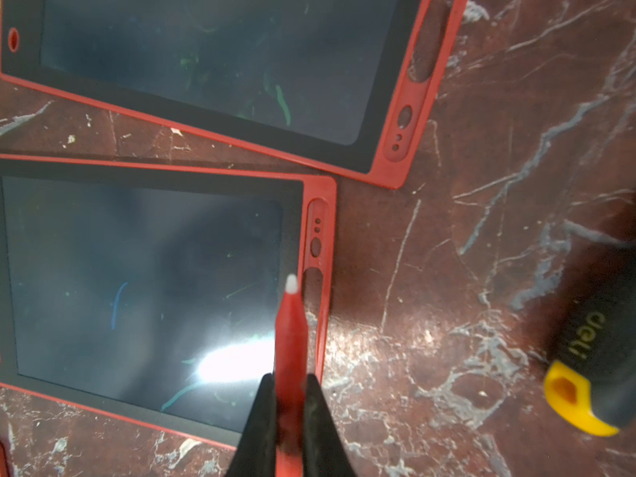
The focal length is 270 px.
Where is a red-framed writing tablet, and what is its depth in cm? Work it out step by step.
Position in the image: (143, 289)
Edge pixels: (134, 422), (151, 164)
Apparent span = sqrt((151 - 134)^2 + (422 - 164)^2) = 259 px
Real span: about 14.4 cm
Distance from the camera = focal length * real span / apparent span = 270 * 14.4 / 259 = 15.0 cm
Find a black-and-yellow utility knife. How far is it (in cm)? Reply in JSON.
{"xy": [595, 371], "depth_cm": 9.4}
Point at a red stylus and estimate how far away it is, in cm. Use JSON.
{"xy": [290, 331], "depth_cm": 7.2}
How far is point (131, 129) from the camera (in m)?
0.142
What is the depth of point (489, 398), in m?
0.123
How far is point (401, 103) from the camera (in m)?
0.113
